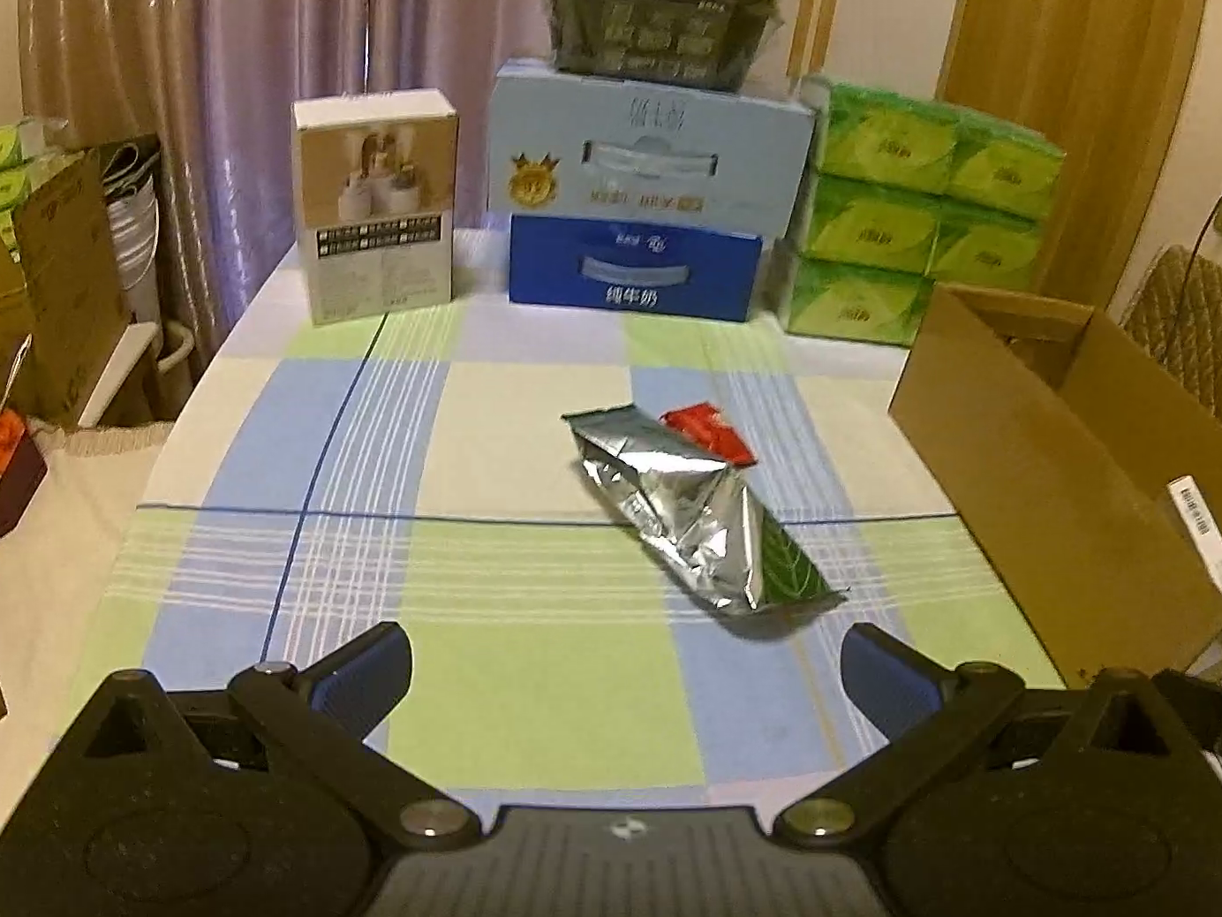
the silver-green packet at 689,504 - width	2.7 inches
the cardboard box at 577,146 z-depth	19.7 inches
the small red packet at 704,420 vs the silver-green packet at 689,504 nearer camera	the silver-green packet
